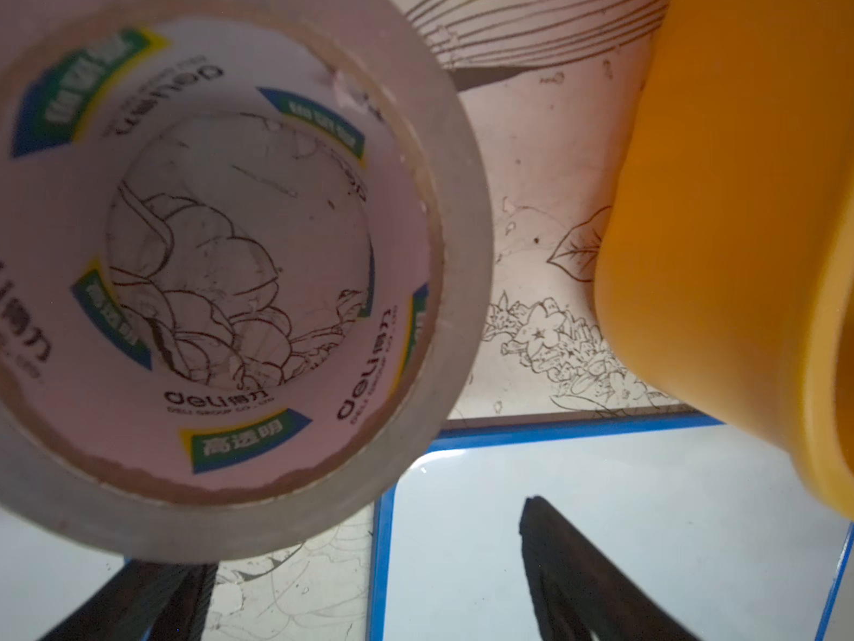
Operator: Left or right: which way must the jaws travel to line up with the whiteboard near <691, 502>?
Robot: Right
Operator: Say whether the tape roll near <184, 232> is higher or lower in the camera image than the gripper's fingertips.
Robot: Higher
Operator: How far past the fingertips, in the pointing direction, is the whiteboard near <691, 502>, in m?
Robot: 0.058 m
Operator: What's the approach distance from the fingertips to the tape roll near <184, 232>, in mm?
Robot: 39 mm
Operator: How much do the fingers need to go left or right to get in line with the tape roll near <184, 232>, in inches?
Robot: Left 2.1 in
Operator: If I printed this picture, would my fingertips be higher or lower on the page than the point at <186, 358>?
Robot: Lower
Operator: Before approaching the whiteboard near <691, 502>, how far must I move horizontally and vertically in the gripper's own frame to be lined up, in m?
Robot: Right 0.159 m, down 0.074 m
